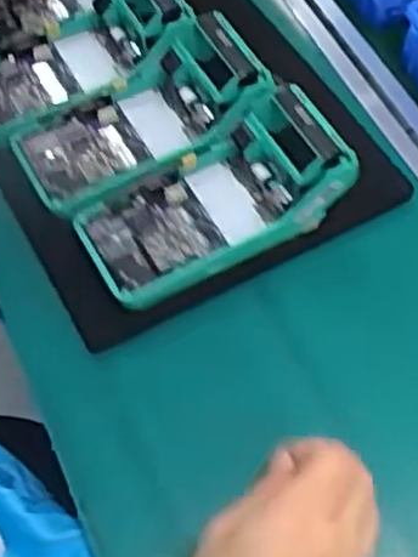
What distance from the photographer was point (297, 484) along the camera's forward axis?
38.0 centimetres

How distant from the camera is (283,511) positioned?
370mm

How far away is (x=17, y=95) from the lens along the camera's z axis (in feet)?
1.778

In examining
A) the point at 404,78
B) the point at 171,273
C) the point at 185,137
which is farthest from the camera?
the point at 404,78

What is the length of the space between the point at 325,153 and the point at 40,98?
204 millimetres

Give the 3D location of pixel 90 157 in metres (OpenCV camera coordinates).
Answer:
(-0.078, -0.081, 0.518)

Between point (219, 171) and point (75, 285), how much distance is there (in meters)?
0.121

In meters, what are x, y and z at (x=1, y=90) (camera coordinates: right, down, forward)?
(-0.143, -0.131, 0.542)

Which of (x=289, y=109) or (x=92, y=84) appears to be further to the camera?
(x=92, y=84)

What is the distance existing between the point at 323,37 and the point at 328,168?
0.197 m

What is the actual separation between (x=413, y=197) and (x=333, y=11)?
7.61 inches

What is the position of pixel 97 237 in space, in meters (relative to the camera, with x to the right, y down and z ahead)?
(-0.069, -0.026, 0.491)

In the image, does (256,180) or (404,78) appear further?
(404,78)

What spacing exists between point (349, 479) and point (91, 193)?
241mm

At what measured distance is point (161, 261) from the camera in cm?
49.0

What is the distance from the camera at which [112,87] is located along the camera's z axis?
1.766ft

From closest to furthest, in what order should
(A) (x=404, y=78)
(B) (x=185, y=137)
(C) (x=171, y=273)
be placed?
(C) (x=171, y=273)
(B) (x=185, y=137)
(A) (x=404, y=78)

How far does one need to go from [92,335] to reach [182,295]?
0.062m

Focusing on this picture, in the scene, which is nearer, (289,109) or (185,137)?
(289,109)

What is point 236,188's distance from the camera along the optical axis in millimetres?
521

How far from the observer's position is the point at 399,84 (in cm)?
59.8

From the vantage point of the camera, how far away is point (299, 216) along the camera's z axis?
0.499 meters

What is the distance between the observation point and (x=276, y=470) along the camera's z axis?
404 millimetres
